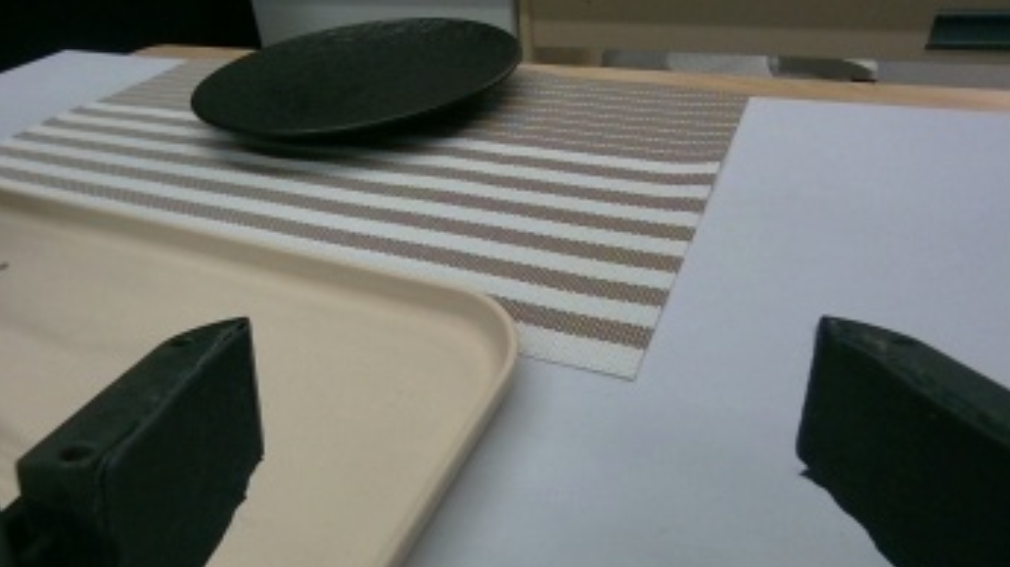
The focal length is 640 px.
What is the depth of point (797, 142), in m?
0.314
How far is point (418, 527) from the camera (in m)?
0.153
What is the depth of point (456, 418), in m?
0.190
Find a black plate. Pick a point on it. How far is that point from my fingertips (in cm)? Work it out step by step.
Where the fingertips would meet: at (525, 339), depth ≈ 11.2 cm
Black plate: at (353, 77), depth ≈ 42.9 cm
Ahead = object depth − fingertip depth = 42.9 − 11.2 = 31.7 cm
Right of the fingertips ≈ -9.0 cm
Down from the fingertips ≈ -15.7 cm
Straight-line distance = √(ahead² + right² + down²) = √(31.7² + (-9.0)² + (-15.7)²) = 36.5 cm
